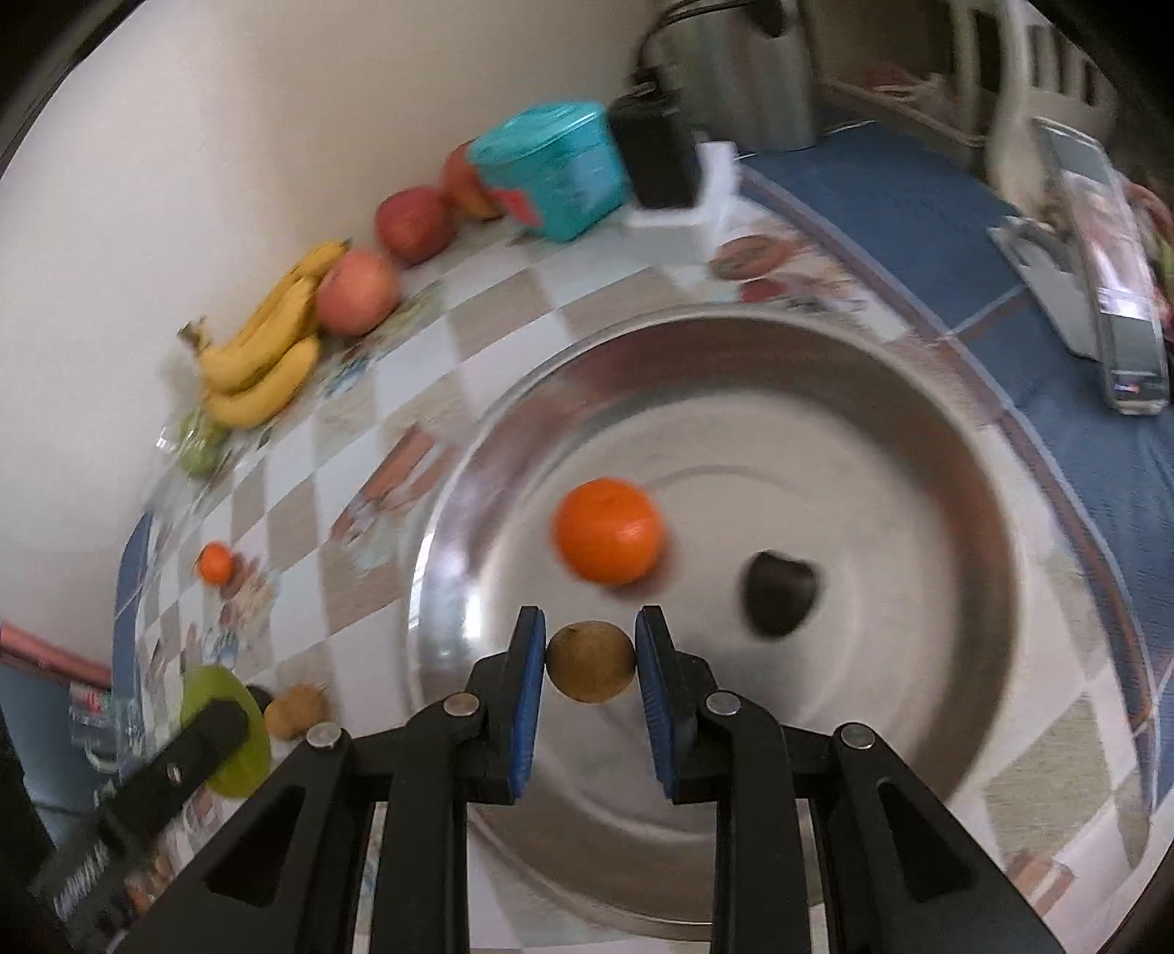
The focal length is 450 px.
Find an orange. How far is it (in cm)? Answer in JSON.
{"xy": [609, 531], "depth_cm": 15.2}
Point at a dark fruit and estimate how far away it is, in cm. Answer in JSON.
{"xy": [780, 588], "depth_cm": 13.3}
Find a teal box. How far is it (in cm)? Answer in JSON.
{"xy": [552, 166], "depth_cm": 22.2}
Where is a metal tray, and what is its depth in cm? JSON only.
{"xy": [768, 432], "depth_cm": 17.6}
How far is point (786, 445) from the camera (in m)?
0.171
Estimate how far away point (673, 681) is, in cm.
8.4
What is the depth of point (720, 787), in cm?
6.4
